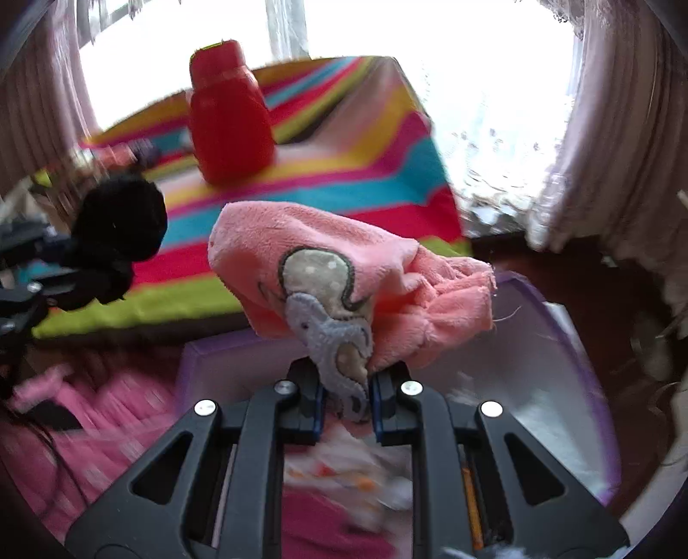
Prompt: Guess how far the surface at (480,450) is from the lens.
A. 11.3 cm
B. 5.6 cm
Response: B. 5.6 cm

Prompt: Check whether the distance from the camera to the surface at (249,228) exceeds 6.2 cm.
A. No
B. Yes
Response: B. Yes

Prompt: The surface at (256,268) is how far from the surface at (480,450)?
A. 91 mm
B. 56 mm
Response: A. 91 mm

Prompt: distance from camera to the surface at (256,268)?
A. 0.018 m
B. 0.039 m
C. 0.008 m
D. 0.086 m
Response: D. 0.086 m

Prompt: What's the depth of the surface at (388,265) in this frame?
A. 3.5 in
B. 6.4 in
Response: A. 3.5 in

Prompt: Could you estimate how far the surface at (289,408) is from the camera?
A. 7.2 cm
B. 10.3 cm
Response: A. 7.2 cm

